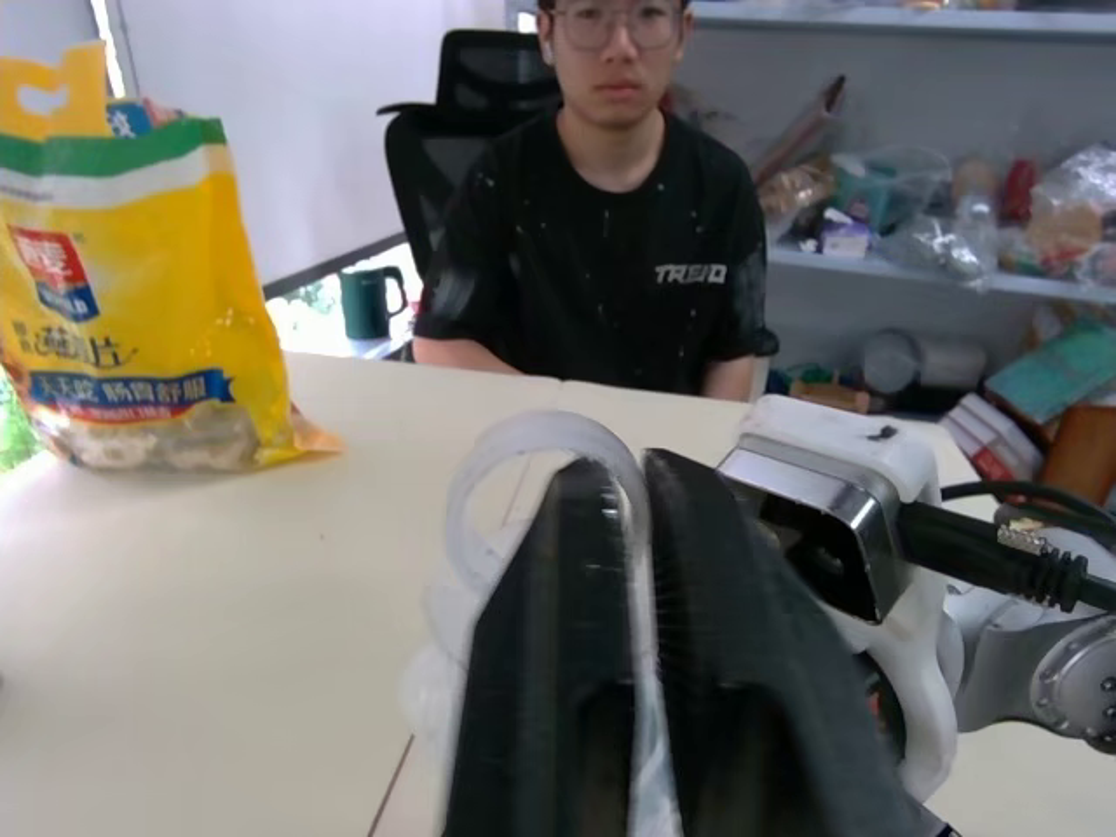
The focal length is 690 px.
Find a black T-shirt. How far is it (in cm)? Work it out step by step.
Pixel: (583, 283)
Edge pixels: (447, 224), (765, 267)
Span in pixels = √((765 - 447)² + (267 - 224)²) = 321 px
Real span ≈ 42.6 cm
Depth = focal length × real span / span in pixels = 690 × 42.6 / 321 = 91.6 cm
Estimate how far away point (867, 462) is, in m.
0.142
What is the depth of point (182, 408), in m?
0.459
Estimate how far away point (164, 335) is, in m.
0.436
